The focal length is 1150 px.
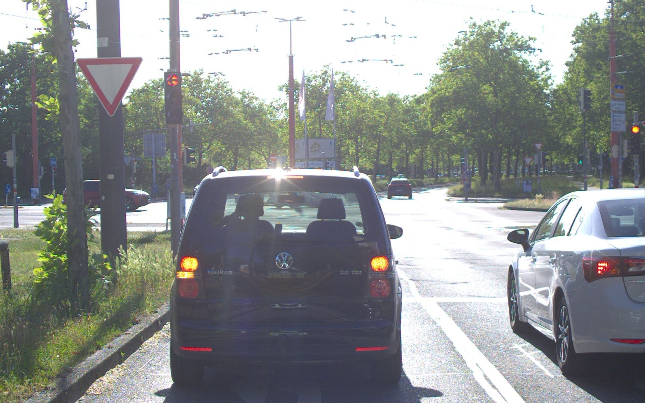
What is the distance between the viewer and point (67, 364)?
28.5 ft

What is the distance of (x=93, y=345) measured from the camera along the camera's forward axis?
32.2 ft

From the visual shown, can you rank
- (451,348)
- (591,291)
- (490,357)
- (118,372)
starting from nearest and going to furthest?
(591,291), (118,372), (490,357), (451,348)

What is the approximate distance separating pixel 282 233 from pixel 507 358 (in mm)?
2274

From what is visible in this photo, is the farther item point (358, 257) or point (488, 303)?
point (488, 303)

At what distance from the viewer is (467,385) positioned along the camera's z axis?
8.80 meters

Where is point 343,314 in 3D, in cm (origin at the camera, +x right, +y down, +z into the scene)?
(16, 81, 800)

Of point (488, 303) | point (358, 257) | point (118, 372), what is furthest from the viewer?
point (488, 303)

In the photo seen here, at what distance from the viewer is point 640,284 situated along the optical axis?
819 cm

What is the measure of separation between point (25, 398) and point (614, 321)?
409cm

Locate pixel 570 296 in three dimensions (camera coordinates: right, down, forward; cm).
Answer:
(204, 80, 938)

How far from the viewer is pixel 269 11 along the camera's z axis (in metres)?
32.4

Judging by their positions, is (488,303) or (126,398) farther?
(488,303)

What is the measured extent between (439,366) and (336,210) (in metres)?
2.13

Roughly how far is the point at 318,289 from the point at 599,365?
2.33 meters

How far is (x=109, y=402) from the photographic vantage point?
8036 mm

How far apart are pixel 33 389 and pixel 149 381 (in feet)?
4.38

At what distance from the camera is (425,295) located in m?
15.6

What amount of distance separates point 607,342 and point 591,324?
26 centimetres

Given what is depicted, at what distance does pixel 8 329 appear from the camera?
31.3 feet

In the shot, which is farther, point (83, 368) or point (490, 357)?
point (490, 357)

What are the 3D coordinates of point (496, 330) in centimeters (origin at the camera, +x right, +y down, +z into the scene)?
(184, 138, 1204)

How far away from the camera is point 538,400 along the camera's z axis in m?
8.20
